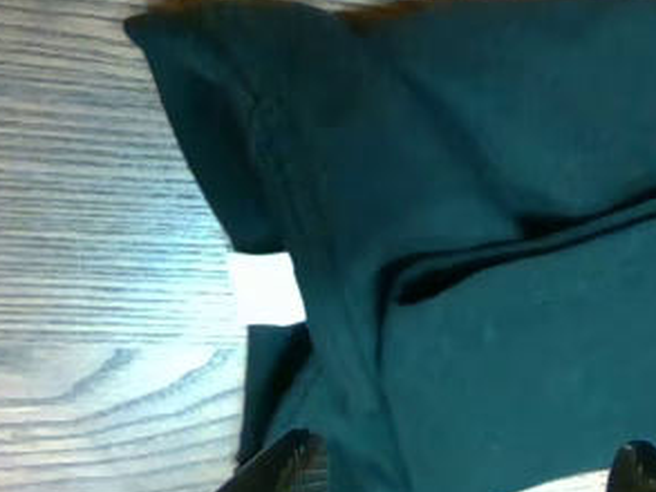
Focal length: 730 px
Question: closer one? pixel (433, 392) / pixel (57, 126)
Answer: pixel (57, 126)

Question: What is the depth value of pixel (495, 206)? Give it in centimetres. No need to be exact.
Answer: 22 cm

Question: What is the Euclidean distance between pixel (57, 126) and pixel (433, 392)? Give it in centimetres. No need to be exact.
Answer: 14 cm

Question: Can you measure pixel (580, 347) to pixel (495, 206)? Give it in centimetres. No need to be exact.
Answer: 6 cm

